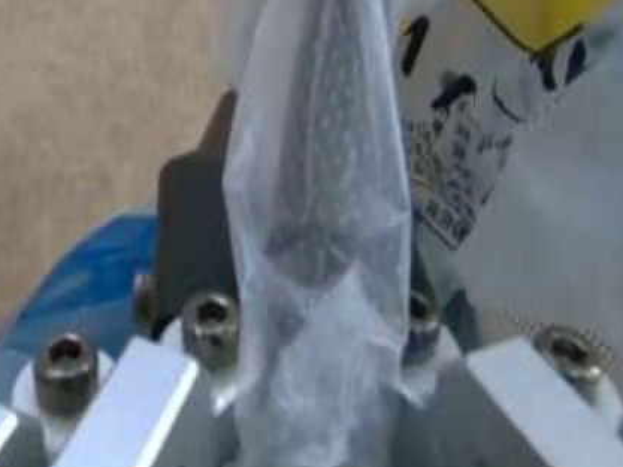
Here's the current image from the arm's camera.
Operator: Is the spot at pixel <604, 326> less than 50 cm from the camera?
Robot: yep
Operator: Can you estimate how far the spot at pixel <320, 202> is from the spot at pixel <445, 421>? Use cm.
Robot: 2.6 cm
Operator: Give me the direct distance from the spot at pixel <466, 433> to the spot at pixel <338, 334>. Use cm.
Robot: 1.8 cm
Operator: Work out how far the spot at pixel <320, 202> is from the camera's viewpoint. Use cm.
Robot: 10.2 cm
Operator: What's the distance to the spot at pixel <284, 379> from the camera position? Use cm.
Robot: 9.9 cm
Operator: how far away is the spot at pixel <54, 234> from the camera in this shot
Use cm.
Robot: 50.3 cm
